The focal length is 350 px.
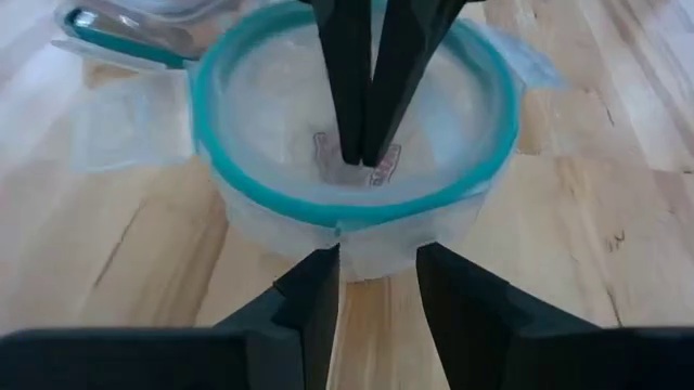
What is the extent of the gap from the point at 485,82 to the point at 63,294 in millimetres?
230

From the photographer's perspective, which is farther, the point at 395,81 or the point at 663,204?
the point at 663,204

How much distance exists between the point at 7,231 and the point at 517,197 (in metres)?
0.306

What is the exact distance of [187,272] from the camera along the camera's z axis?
0.620 ft

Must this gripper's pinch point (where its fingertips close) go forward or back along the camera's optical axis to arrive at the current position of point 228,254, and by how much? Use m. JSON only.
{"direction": "forward", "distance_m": 0.086}

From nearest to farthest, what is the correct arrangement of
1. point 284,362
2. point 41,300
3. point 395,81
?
1. point 284,362
2. point 395,81
3. point 41,300

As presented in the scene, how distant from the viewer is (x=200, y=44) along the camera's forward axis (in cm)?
24.1

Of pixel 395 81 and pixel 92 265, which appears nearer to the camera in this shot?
pixel 395 81

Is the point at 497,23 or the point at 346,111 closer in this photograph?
the point at 346,111

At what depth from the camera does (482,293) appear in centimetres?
7.0

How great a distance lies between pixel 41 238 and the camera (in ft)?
0.666

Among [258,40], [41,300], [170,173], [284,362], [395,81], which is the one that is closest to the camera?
[284,362]

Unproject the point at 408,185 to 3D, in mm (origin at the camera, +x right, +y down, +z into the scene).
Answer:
(19, -5, 115)

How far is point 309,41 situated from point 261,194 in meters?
0.075

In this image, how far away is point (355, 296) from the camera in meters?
0.179

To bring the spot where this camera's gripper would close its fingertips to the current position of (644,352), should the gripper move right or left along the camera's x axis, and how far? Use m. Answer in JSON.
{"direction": "right", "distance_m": 0.020}

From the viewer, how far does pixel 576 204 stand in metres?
0.208

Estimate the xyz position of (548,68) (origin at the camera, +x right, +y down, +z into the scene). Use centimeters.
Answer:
(16.2, -10.7, 28.4)

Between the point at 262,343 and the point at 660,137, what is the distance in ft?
0.995

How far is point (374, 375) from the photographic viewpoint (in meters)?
0.158

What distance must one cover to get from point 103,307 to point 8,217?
99 millimetres

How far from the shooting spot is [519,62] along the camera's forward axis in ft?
0.949

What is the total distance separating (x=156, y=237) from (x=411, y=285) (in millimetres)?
147

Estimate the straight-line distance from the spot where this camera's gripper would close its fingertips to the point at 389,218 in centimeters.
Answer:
1.3

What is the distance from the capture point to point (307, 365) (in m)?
0.062

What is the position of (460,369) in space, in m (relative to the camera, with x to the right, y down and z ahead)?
(0.024, 0.037, 0.077)

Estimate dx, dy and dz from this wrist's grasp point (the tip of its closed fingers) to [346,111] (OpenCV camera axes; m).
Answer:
(-0.011, -0.048, 0.007)
